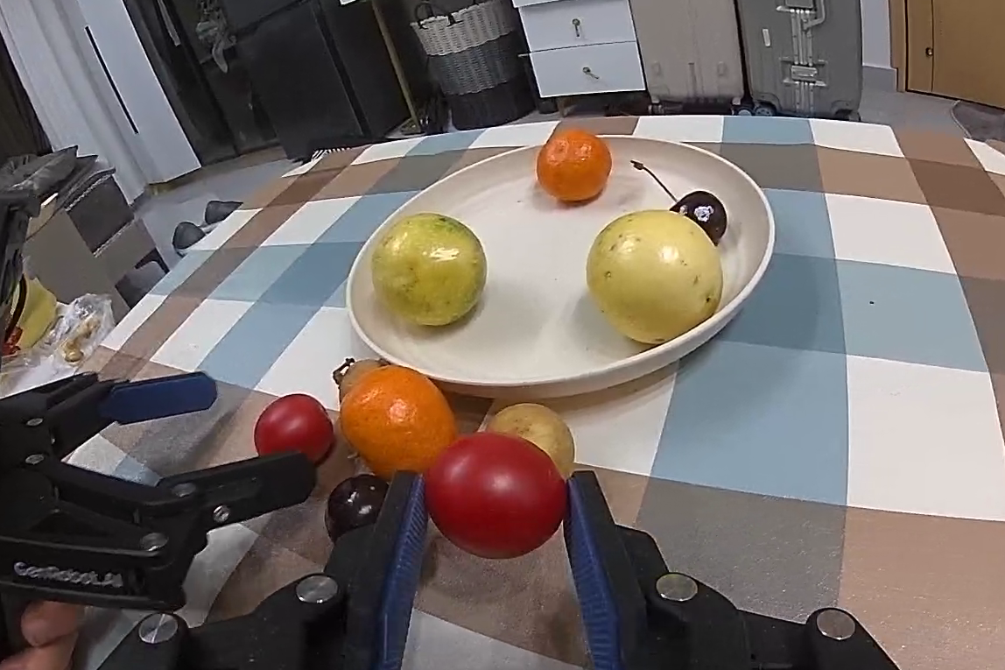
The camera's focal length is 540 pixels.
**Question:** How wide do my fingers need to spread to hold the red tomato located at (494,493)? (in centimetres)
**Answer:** 2.9

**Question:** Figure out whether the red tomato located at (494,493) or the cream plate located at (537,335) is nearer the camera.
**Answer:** red tomato

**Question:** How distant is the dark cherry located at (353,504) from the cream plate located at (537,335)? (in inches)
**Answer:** 4.1

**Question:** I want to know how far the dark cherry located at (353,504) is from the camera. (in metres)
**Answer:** 0.158

